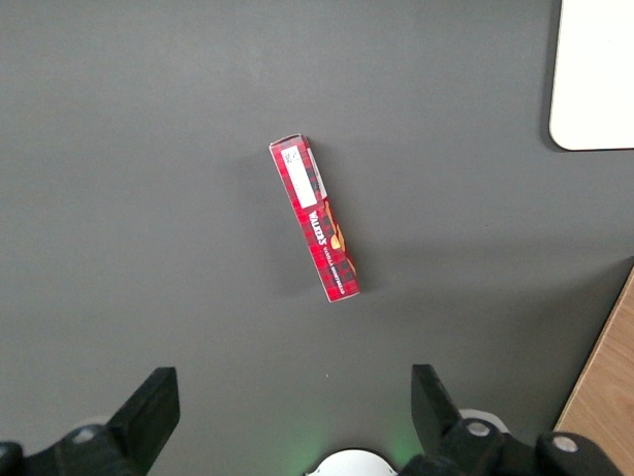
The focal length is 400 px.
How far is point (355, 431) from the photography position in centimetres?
68.0

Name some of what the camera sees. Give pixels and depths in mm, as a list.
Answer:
- box (314, 218): 489 mm
- tray (603, 74): 521 mm

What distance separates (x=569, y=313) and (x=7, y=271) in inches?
35.10

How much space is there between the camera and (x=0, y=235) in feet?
2.088

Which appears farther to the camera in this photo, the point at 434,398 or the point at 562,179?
the point at 562,179

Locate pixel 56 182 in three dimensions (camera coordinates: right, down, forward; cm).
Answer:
(-39.6, -8.5, 60.9)

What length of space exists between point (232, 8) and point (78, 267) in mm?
457

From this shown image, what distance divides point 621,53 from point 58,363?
38.16 inches

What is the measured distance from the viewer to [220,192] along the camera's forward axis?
1.955 feet

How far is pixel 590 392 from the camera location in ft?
1.948

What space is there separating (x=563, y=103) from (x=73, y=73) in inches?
26.71

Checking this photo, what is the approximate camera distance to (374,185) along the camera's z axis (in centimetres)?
57.9

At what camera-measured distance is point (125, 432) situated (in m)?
0.113

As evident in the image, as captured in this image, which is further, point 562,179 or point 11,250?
point 11,250

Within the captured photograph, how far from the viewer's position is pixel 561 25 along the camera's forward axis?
510 millimetres

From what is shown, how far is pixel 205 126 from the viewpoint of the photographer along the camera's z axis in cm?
57.4

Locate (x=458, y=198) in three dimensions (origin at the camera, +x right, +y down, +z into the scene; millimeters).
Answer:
(205, -57, 575)

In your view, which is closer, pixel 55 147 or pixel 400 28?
pixel 400 28
